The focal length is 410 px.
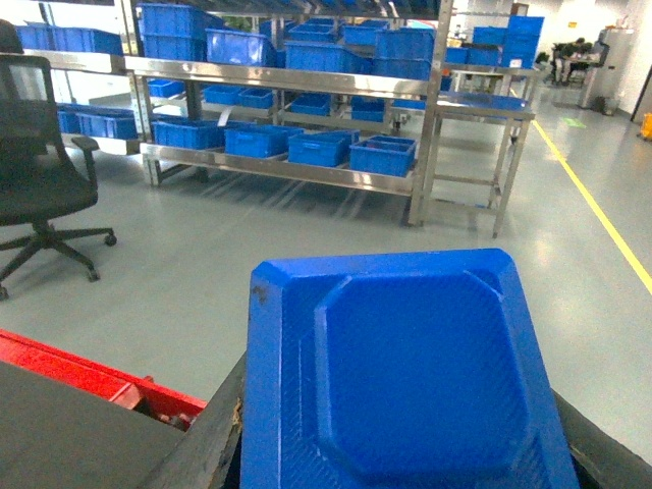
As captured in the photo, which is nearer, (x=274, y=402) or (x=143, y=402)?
(x=274, y=402)

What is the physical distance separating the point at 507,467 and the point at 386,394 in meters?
0.021

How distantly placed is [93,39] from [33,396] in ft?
9.222

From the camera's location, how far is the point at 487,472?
0.060 meters

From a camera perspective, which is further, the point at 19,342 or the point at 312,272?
the point at 19,342

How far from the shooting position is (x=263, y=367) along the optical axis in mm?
65

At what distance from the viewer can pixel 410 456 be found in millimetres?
61

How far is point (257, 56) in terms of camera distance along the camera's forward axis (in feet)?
7.639

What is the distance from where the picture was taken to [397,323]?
65 millimetres

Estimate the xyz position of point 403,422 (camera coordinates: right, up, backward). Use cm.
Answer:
(1.0, -2.5, -6.2)

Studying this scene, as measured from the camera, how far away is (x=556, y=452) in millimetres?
63

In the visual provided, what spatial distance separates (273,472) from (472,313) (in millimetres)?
38

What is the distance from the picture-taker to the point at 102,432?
1.300 feet

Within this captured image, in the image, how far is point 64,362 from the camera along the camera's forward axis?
0.477 metres

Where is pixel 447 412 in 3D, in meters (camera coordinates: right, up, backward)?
(0.017, -0.024, -0.063)

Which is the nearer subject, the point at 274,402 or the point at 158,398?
the point at 274,402

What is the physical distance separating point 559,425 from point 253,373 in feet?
0.165

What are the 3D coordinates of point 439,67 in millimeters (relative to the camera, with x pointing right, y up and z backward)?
(562, 1008, -2210)

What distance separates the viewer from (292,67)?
235.8 centimetres
